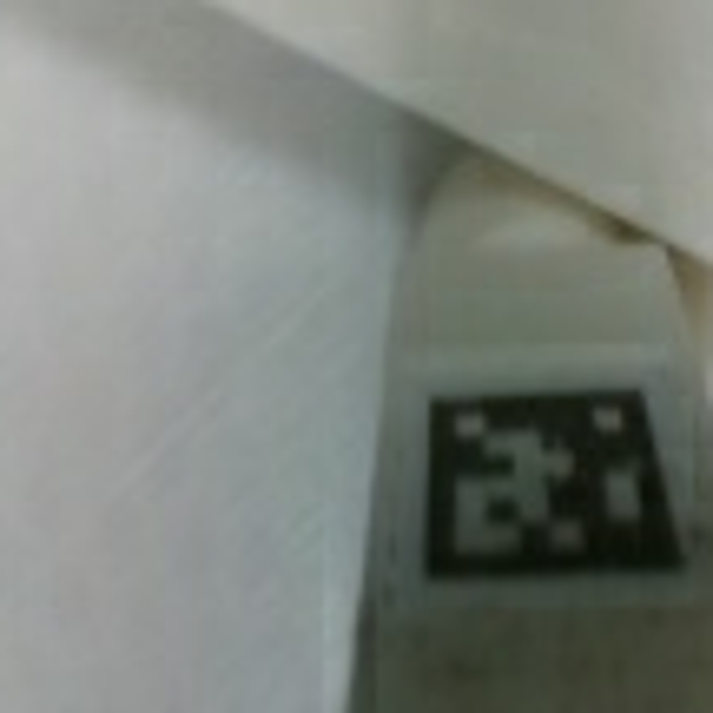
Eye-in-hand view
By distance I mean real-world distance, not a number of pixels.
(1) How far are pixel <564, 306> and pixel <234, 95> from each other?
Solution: 62 mm
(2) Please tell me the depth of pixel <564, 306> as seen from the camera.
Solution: 92 mm
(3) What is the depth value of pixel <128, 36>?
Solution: 141 mm
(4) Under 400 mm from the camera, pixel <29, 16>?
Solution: yes
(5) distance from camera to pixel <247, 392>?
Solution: 149 mm
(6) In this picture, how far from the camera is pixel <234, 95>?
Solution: 141 mm
